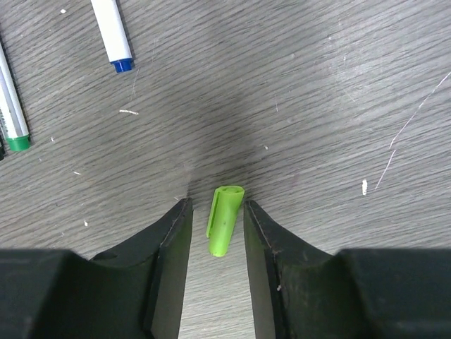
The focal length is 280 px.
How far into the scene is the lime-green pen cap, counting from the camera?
141 mm
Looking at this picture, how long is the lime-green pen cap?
40 mm
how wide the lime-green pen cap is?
15 mm
